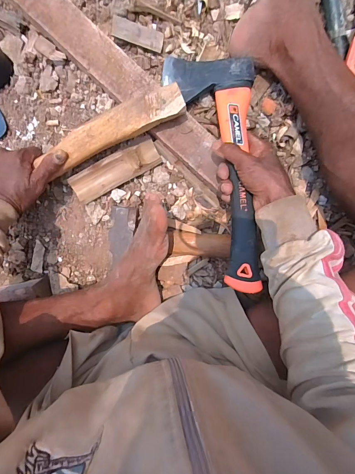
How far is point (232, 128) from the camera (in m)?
0.40
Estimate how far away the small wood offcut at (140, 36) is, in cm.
43.8
